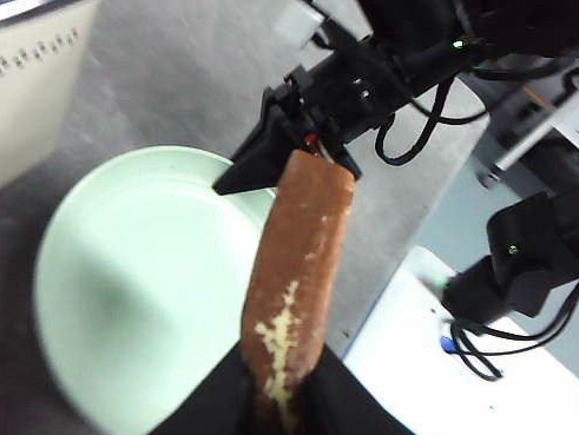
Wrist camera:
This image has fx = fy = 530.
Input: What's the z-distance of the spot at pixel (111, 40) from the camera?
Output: That's 56.9 cm.
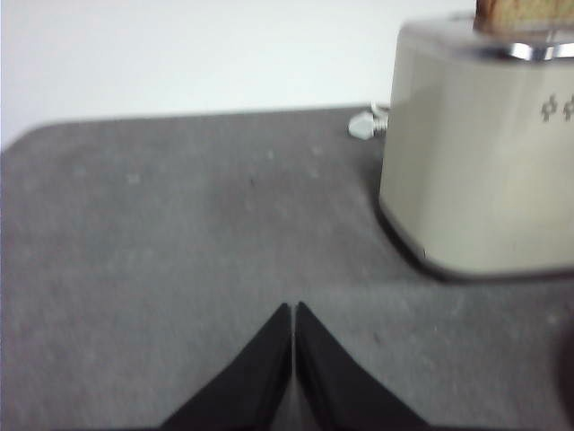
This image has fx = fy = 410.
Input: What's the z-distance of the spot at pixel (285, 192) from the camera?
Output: That's 46.2 cm.
